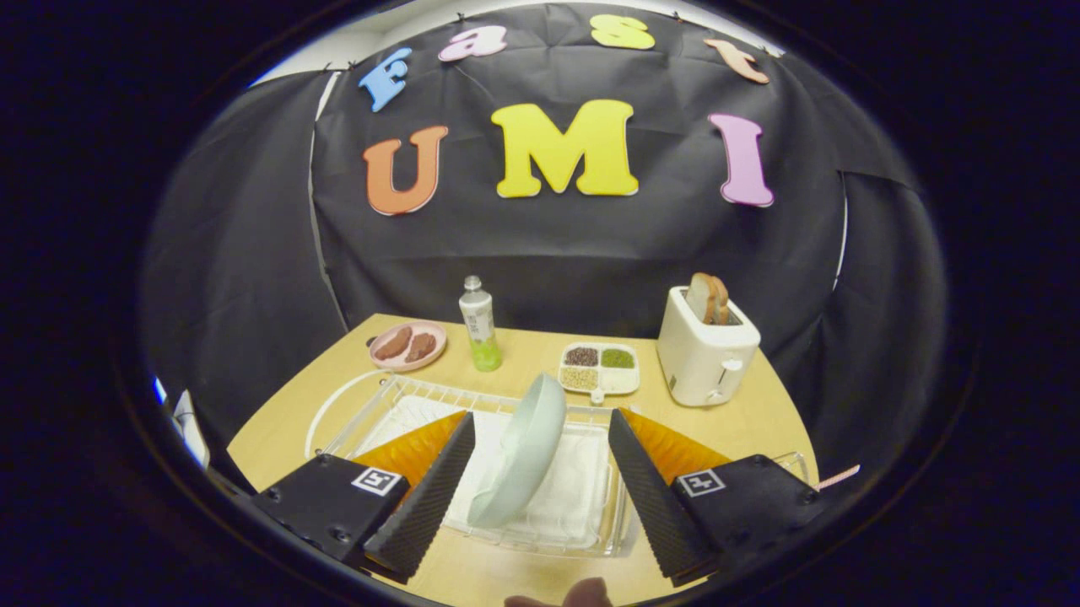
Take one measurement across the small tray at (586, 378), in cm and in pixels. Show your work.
Actual size ~ 16.3 cm
Edge pixels: (558, 373), (639, 373)
Size in pixels = 639 - 558 = 81 px
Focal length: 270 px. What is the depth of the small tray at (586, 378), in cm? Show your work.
Depth = focal length * actual size / size in pixels = 270 * 16.3 / 81 = 54.3 cm
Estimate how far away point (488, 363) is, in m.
0.550
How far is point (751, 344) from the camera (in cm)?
33.8
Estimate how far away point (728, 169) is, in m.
0.470
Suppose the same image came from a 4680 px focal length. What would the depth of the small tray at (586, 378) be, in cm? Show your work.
Depth = focal length * actual size / size in pixels = 4680 * 16.3 / 81 = 941.8 cm
